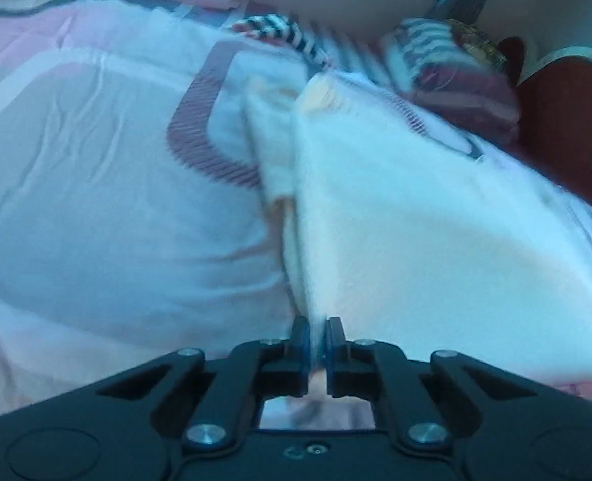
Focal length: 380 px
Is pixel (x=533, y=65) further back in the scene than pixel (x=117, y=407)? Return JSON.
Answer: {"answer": true}
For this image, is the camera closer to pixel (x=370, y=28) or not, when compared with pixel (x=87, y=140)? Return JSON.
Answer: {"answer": false}
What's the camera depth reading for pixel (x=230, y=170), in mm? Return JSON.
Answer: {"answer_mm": 226}
